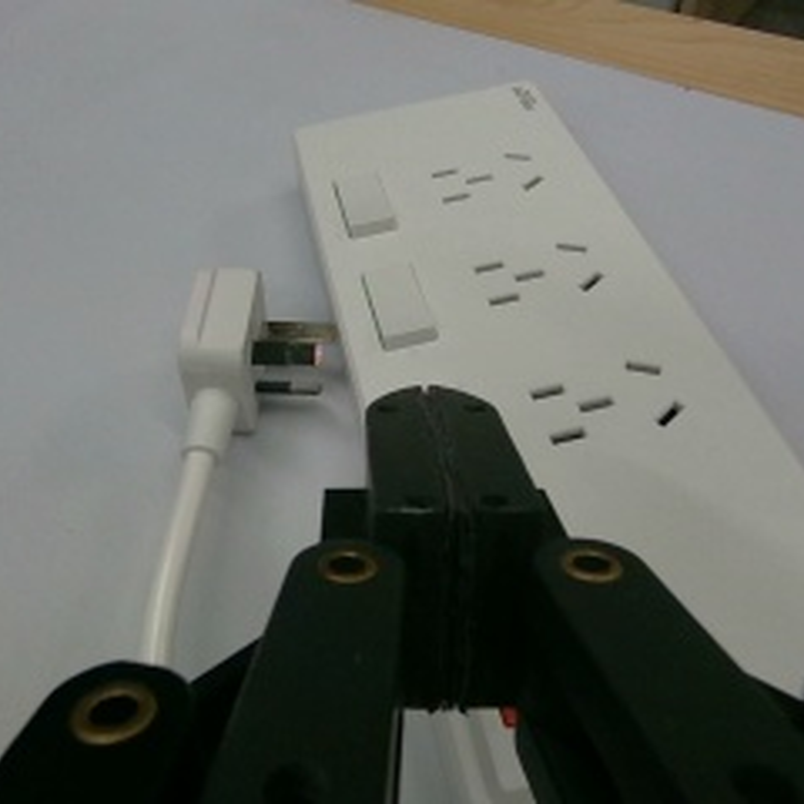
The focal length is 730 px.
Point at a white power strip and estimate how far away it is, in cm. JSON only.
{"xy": [504, 293], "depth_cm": 18.9}
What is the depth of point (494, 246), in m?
0.200
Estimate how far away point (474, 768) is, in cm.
11.7
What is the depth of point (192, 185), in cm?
28.0
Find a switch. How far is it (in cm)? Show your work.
Pixel: (407, 326)
Edge pixels: (372, 314), (424, 299)
Size in the image = √((424 - 372)² + (314 - 299)²) = 54 px
Actual size ≈ 1.4 cm
Depth = focal length · actual size / size in the image = 730 · 1.4 / 54 = 18.9 cm
